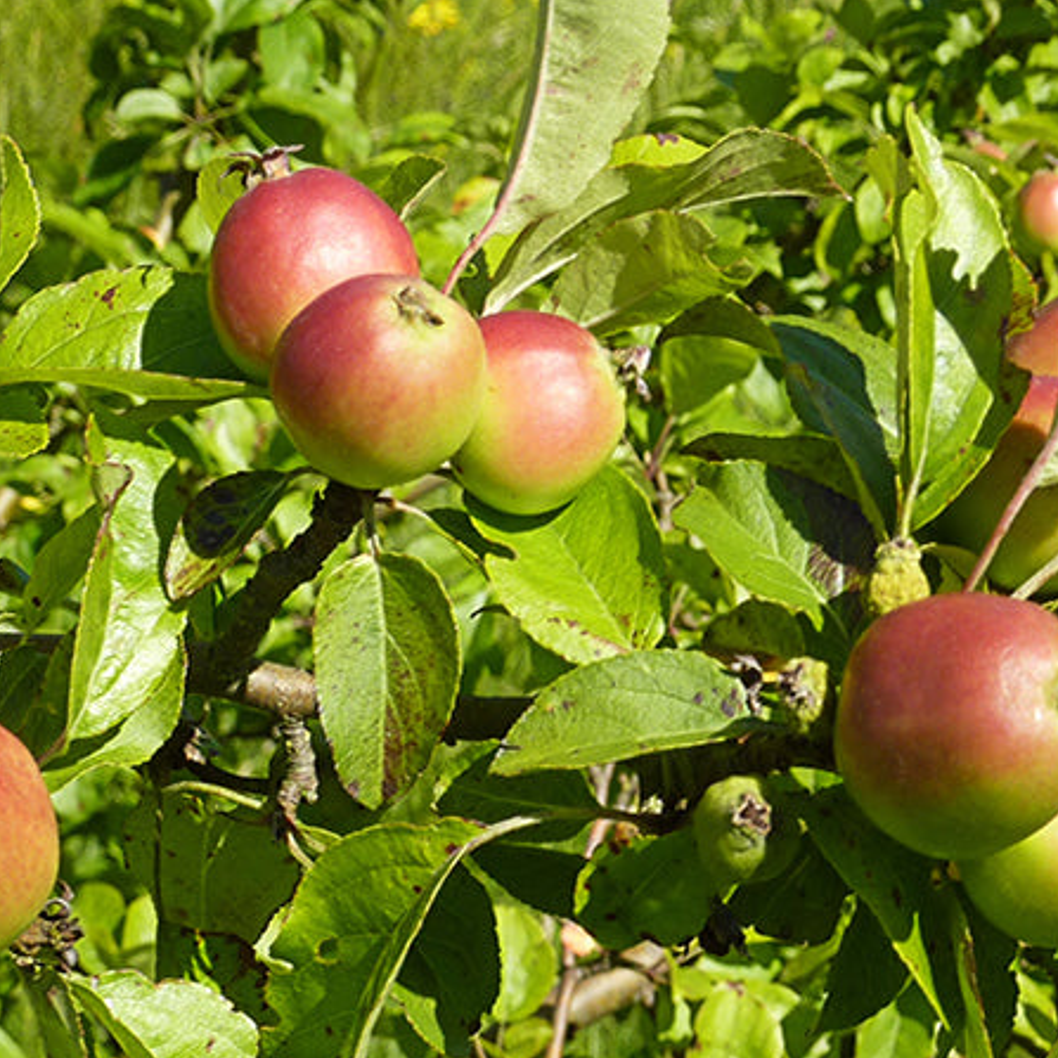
Q1. What is the distance between the camera and the spot at pixel [744, 171] (inches)?
A1. Approx. 24 in

Q2. What is the distance between the camera and the red apple @ [379, 379] (inches)?
A2. Approx. 23 in

Q3. What is the distance between the camera and the spot at pixel [633, 581] (inches)?
A3. Approx. 25 in

